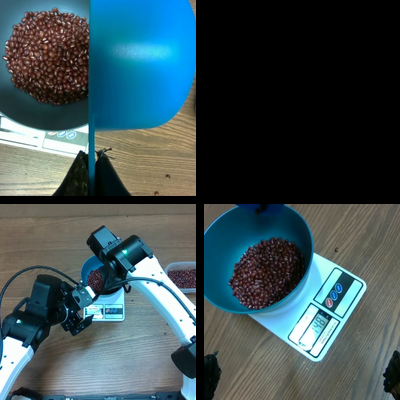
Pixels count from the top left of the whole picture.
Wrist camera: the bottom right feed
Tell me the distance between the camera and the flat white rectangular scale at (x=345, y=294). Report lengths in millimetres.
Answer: It's 284 mm away.
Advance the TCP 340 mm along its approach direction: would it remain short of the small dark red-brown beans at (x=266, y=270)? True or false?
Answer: False
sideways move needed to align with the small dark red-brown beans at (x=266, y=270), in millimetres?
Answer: Best guess: 59 mm left.
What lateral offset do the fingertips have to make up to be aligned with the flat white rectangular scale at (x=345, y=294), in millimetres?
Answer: 64 mm right, more or less.
